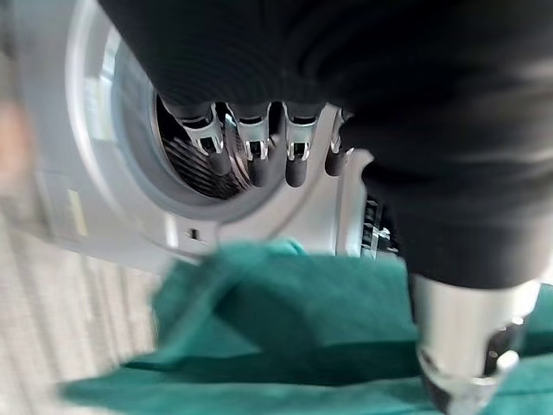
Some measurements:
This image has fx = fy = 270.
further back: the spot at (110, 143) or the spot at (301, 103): The spot at (110, 143)
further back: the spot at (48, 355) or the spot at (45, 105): The spot at (48, 355)
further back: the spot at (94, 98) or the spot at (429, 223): The spot at (94, 98)
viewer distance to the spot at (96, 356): 70 centimetres
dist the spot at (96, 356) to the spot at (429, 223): 88 centimetres
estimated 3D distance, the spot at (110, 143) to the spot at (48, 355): 51 centimetres
